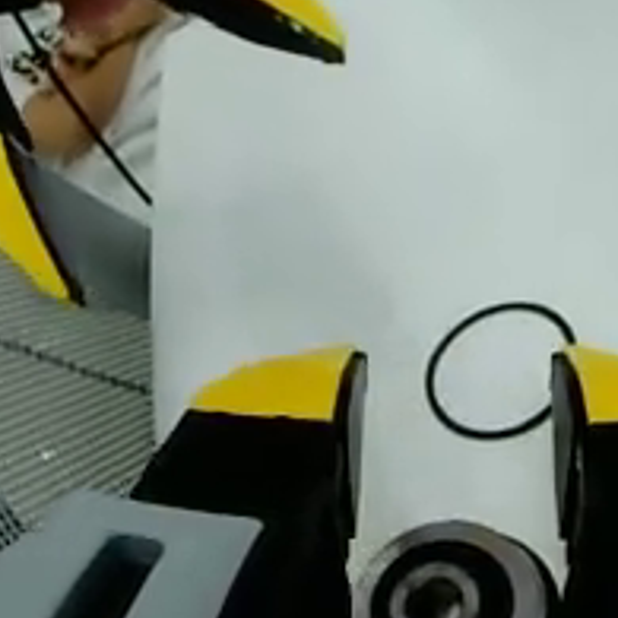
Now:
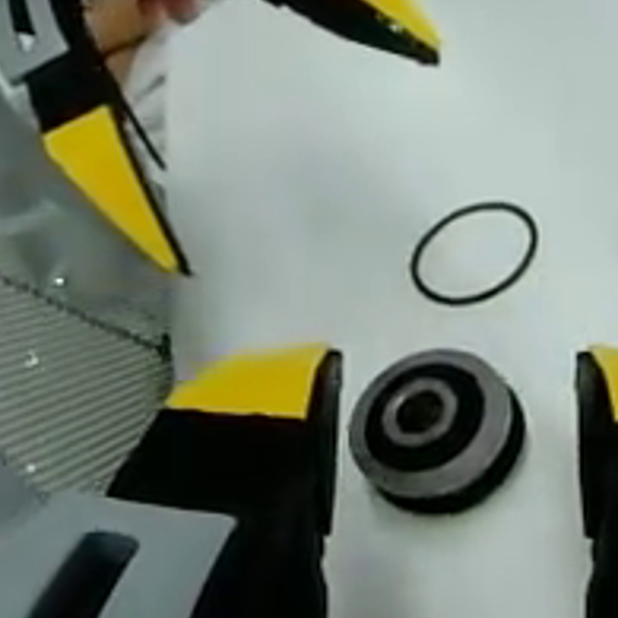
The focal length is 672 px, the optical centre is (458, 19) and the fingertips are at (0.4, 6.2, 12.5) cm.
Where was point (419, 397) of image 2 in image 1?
[433, 583]
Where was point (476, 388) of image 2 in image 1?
[499, 570]
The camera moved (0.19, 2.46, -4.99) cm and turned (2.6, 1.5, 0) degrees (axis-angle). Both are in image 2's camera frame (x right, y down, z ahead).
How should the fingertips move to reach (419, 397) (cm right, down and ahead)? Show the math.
Same point in image 1: (433, 583)
Lens distortion: too large to triangulate
Estimated depth ~ 14.4 cm
Right of the camera ~ -0.9 cm
Down from the camera ~ 9.1 cm
Offset = (right, down, depth) - fingertips = (-0.9, 9.1, 14.4) - (0.4, 6.2, 12.5) = (-1.3, 2.9, 1.9) cm
Would the fingertips close on that exact spot? no
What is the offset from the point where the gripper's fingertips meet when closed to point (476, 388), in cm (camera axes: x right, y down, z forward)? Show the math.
Same point in image 1: (499, 570)
Lens distortion: too large to triangulate
Estimated depth ~ 14.2 cm
Right of the camera ~ 0.4 cm
Down from the camera ~ 8.7 cm
Offset = (right, down, depth) - fingertips = (0.4, 8.7, 14.2) - (0.4, 6.2, 12.5) = (0.0, 2.5, 1.7) cm
Would the fingertips close on that exact spot? no
